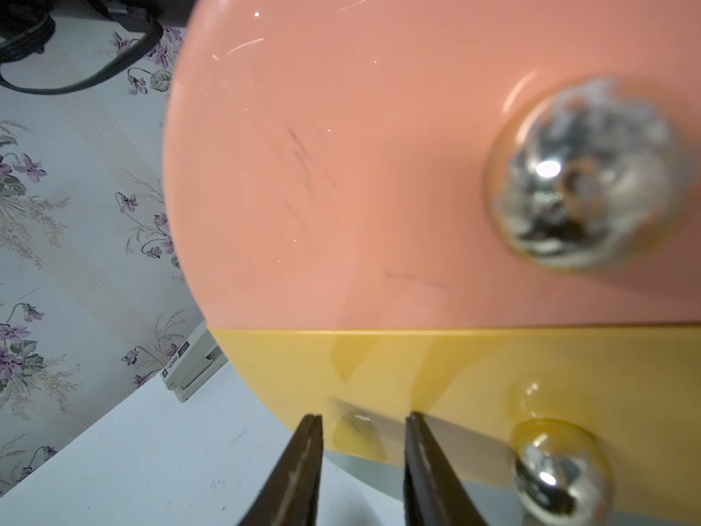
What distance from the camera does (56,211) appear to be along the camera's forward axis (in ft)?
1.140

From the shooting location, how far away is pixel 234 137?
0.064 metres

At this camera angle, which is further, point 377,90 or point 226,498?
point 226,498

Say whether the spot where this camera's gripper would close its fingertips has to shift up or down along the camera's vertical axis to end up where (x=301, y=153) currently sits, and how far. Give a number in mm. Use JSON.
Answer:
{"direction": "up", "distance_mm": 71}

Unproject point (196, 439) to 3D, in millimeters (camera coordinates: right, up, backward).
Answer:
(-154, -164, -299)

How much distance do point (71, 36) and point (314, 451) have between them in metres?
0.463

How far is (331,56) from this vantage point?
0.166ft

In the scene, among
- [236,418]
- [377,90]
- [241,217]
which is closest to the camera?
[377,90]

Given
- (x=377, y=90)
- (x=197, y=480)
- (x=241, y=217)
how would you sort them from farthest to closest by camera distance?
(x=197, y=480)
(x=241, y=217)
(x=377, y=90)

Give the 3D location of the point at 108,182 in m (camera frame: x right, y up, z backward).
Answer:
(-0.297, 0.092, -0.367)

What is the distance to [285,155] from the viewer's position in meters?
0.061

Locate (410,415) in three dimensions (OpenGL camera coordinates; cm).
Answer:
(1.8, -4.3, -8.8)

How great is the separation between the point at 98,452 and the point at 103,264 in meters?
0.203

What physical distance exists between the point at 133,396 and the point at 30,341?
0.421ft

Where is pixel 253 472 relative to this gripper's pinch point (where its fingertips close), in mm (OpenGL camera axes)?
(-85, -114, -156)

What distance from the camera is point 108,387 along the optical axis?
1.370ft

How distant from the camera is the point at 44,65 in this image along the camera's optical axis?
1.033 feet

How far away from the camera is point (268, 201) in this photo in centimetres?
6.7

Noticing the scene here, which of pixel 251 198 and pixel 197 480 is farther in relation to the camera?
pixel 197 480

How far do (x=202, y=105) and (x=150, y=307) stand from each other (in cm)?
45.1

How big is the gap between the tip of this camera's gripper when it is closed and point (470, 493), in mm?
42

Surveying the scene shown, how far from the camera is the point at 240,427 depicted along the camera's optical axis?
0.952 feet

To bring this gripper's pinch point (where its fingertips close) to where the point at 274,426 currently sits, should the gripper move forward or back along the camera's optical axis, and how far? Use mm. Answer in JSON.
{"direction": "forward", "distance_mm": 181}

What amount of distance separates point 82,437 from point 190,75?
18.89 inches

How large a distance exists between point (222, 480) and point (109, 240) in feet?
1.009

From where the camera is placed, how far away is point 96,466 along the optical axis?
1.058 feet

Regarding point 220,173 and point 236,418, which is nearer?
point 220,173
